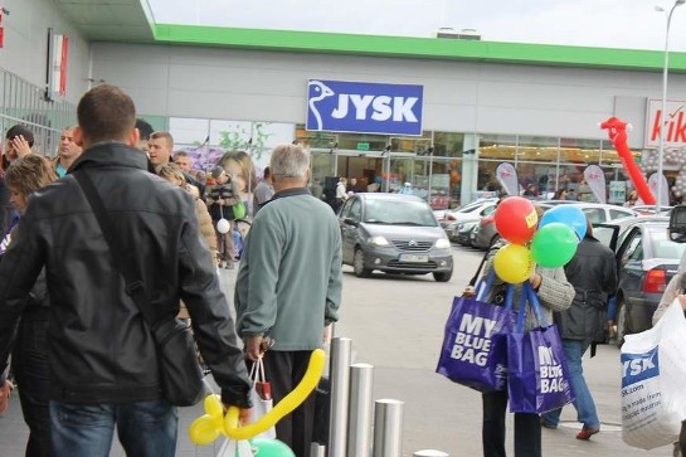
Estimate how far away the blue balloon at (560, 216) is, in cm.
871.1
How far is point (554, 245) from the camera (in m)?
7.82
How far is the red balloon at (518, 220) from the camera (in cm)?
797.7
